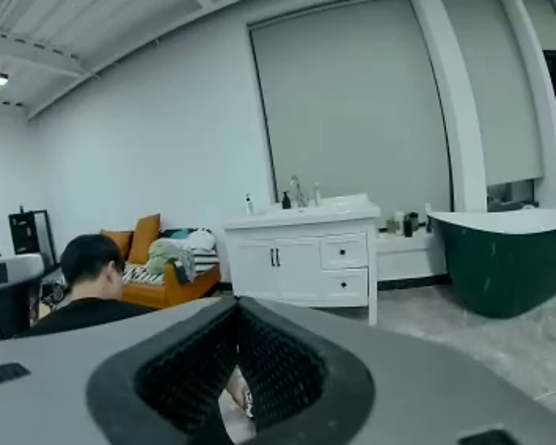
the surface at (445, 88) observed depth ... 5.1 feet
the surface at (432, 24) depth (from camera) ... 4.5 feet
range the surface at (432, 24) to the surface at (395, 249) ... 6.0 feet
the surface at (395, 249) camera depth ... 6.1 feet
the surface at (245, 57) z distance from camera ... 5.7 feet
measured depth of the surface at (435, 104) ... 5.5 feet
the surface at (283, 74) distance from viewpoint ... 6.1 feet
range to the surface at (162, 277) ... 5.5 feet
